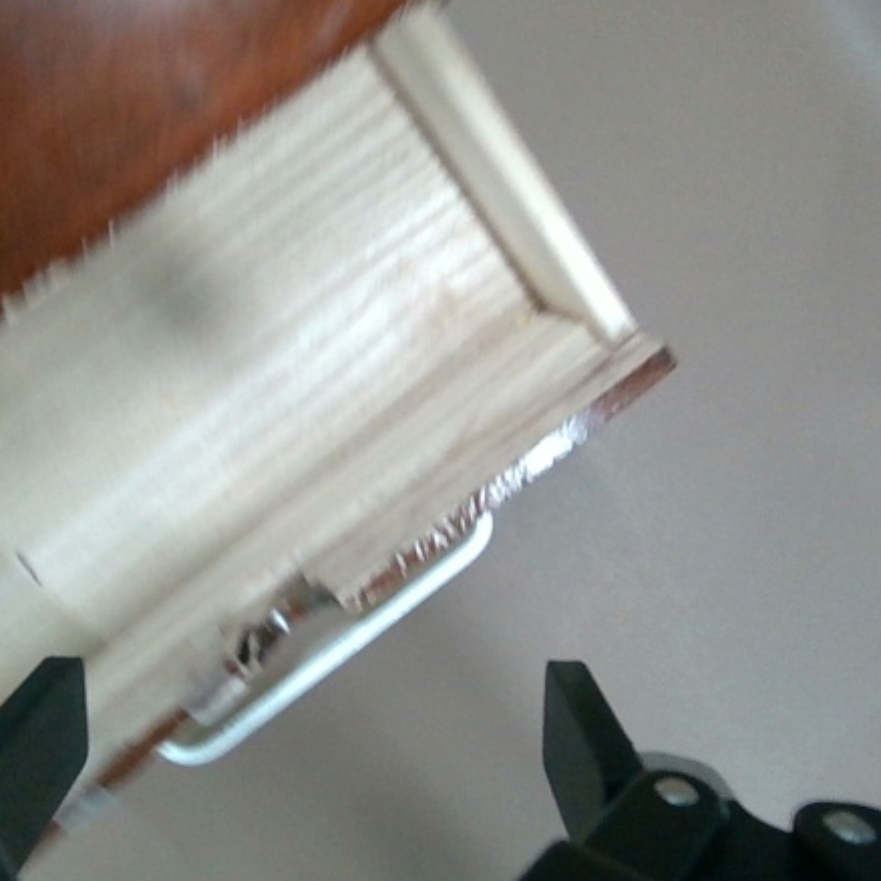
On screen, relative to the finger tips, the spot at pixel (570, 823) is lower.
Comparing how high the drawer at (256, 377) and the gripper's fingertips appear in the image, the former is higher.
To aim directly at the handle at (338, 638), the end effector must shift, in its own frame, down.
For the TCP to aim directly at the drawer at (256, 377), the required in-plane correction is 33 mm to the left and 61 mm up.
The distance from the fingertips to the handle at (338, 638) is 117 mm.
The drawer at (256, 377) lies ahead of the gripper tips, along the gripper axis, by 156 mm.
